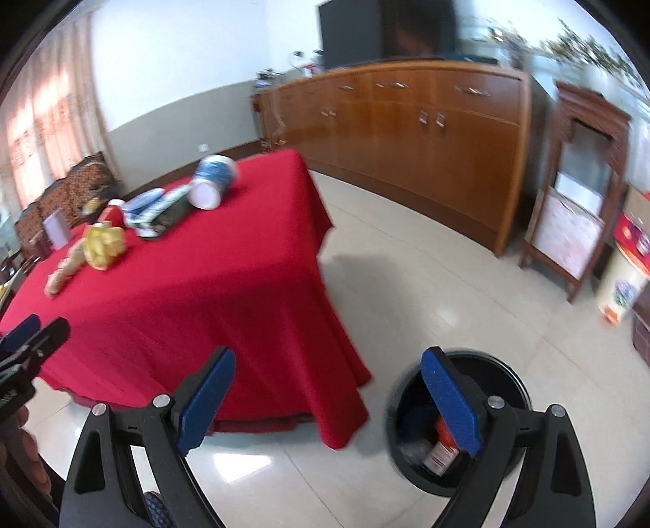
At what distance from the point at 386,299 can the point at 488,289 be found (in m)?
0.39

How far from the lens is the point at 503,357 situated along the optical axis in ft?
1.85

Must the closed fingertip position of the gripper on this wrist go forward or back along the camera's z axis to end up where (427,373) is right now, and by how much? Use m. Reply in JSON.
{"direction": "back", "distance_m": 0.028}

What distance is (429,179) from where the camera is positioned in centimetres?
102.3

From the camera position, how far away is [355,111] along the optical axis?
1153 mm

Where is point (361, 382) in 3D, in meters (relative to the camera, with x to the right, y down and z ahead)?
(0.056, 0.169, 0.388)

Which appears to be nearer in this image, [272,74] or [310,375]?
[310,375]

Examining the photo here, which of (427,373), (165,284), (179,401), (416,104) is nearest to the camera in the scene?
(179,401)

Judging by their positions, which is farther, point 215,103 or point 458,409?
point 215,103

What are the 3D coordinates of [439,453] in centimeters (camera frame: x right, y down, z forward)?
(23.4, 36.3, 39.2)

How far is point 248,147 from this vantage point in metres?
2.58

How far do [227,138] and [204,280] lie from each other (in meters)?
2.93

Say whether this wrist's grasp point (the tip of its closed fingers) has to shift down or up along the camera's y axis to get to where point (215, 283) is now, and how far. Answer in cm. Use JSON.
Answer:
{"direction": "up", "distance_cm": 3.3}

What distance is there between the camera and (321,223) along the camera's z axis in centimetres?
75.4

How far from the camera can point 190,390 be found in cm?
7.3

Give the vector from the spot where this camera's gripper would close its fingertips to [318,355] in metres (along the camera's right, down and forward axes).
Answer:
(-0.012, 0.047, 0.140)

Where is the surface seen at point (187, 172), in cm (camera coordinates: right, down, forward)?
(-161.6, -125.3, 236.2)

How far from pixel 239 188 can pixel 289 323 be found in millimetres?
290

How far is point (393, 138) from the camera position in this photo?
3.484 feet

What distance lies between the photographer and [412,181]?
1.11 metres

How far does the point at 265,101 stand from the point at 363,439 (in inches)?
101.90

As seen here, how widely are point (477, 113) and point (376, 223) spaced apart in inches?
27.21

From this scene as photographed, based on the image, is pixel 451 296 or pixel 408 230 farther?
pixel 408 230

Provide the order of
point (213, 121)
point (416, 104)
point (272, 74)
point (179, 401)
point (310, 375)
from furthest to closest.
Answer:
point (213, 121) → point (272, 74) → point (416, 104) → point (310, 375) → point (179, 401)

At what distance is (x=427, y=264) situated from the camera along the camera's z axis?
2.938 ft

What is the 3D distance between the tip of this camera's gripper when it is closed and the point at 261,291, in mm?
116

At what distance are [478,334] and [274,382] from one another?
2.005 ft
